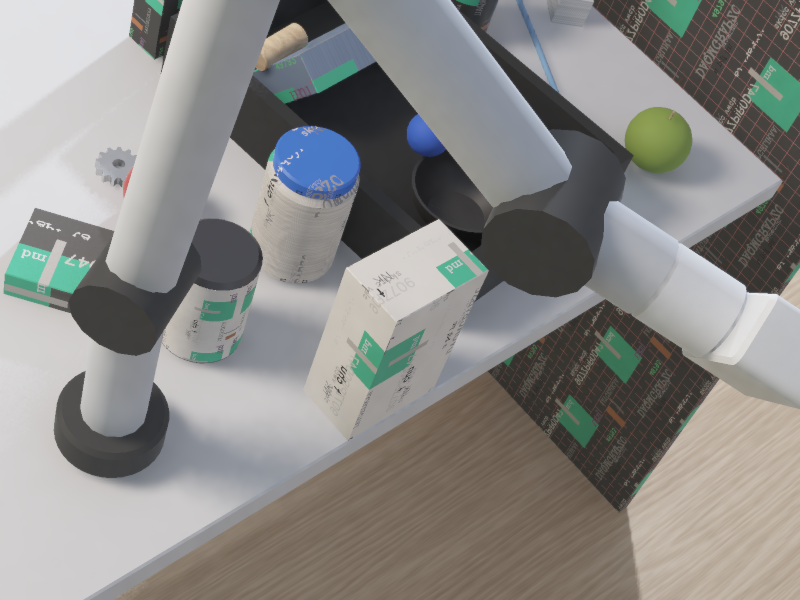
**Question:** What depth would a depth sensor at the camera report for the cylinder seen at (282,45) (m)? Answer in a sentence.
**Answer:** Relative to the camera, the cylinder seen at (282,45) sits at a depth of 1.44 m.

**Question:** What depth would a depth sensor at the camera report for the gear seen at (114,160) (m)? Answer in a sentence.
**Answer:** Relative to the camera, the gear seen at (114,160) sits at a depth of 1.38 m.

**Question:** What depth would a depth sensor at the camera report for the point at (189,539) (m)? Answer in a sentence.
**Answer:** Relative to the camera, the point at (189,539) sits at a depth of 1.17 m.

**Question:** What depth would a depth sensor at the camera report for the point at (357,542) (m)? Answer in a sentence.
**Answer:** Relative to the camera, the point at (357,542) sits at a depth of 2.26 m.

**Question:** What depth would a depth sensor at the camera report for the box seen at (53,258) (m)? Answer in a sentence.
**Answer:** Relative to the camera, the box seen at (53,258) sits at a depth of 1.27 m.

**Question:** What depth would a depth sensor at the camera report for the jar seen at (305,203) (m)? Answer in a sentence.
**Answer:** Relative to the camera, the jar seen at (305,203) sits at a depth of 1.26 m.

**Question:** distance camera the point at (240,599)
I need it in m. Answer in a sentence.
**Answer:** Measured from the camera, the point at (240,599) is 2.16 m away.

